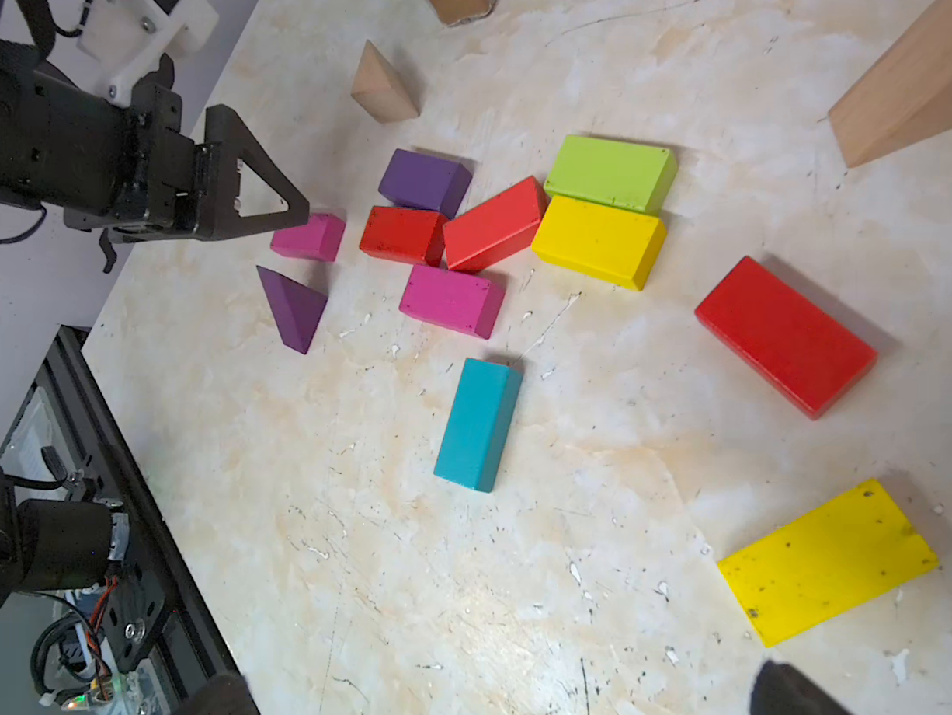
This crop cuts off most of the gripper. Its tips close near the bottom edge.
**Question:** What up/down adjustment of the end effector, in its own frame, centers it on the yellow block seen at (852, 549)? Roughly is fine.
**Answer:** Down: 0.03 metres

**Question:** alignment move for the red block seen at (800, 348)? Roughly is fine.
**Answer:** Right: 0.11 metres / up: 0.01 metres

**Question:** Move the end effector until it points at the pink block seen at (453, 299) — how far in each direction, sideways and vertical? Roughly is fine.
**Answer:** Left: 0.03 metres / up: 0.00 metres

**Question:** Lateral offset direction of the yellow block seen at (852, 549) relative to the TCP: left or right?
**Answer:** Right

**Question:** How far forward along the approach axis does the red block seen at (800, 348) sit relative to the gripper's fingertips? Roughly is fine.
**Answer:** Approx. 0.13 metres

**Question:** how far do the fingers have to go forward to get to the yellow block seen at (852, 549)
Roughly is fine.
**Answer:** Approx. 0.08 metres

